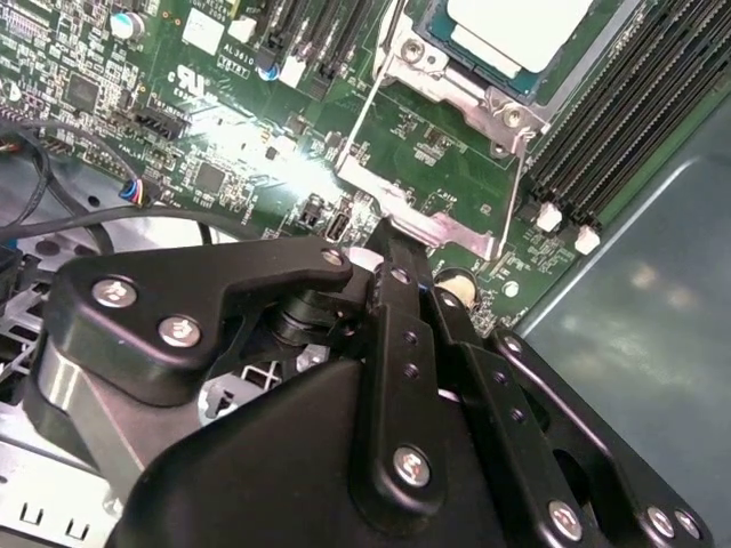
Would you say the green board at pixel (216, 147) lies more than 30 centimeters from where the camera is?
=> no
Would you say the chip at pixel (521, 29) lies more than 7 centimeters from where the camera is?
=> yes
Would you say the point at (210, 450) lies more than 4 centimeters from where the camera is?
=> yes
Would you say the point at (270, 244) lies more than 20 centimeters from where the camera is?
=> no
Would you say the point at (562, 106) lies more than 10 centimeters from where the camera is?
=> yes
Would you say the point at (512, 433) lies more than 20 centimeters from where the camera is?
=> no
